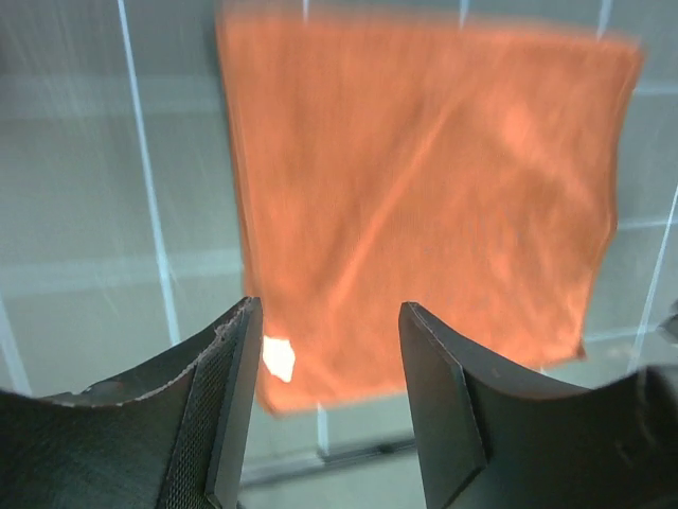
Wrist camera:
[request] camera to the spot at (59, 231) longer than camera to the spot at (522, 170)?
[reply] no
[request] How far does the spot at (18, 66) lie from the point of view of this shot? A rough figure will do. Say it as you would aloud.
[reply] twenty-three centimetres
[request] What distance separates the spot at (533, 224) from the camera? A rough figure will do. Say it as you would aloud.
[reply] thirty-two centimetres
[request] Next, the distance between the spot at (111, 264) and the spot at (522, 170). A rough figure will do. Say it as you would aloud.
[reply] thirty centimetres
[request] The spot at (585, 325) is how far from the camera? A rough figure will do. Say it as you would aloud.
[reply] thirty-eight centimetres
